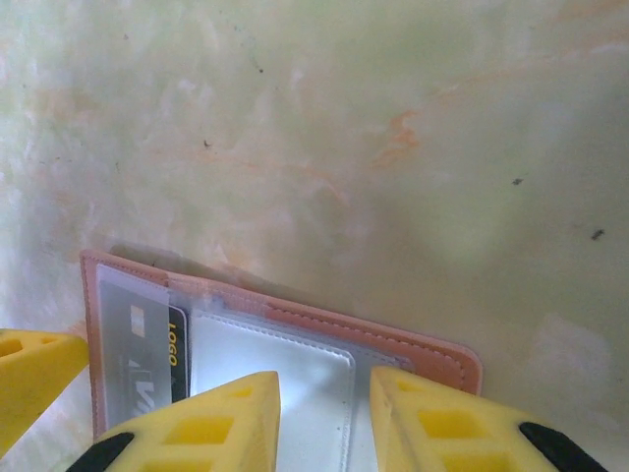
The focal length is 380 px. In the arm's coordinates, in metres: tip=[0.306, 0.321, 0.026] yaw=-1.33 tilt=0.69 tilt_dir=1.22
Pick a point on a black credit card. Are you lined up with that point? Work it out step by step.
Black credit card: at (178, 319)
Going straight down, the gripper lands at: (344, 372)
Offset right in the picture ≈ -0.061 m
Offset up in the picture ≈ 0.007 m
Picture right, in the arm's axes = (cos(yaw), sin(yaw)) = (cos(-1.33), sin(-1.33)) = (0.238, -0.971)
Picture up, in the arm's axes = (-sin(yaw), cos(yaw)) = (0.971, 0.238)
Move = offset right × picture right + offset up × picture up = -0.061 × (0.238, -0.971) + 0.007 × (0.971, 0.238) = (-0.008, 0.061) m
Target = tip + move = (0.306, 0.321) + (-0.008, 0.061) = (0.298, 0.382) m
Length of the move = √((-0.008)² + 0.061²) = 0.062 m
Lined up (within 0.02 m)? 0.062 ≥ 0.02, so no
